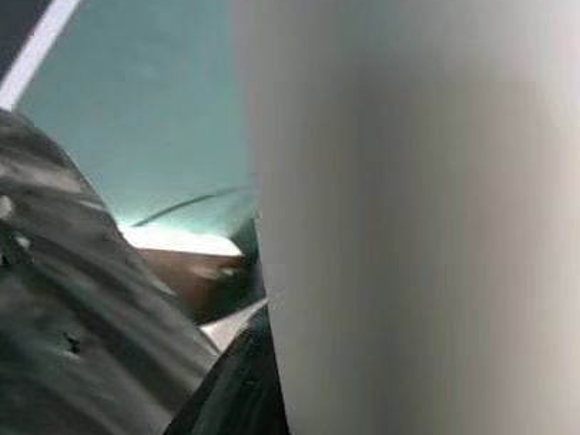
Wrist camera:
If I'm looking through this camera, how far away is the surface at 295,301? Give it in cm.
5.9cm
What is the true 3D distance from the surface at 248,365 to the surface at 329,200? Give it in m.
0.024m
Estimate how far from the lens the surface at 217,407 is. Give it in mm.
63mm
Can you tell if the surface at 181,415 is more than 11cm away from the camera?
no
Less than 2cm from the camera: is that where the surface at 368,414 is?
no
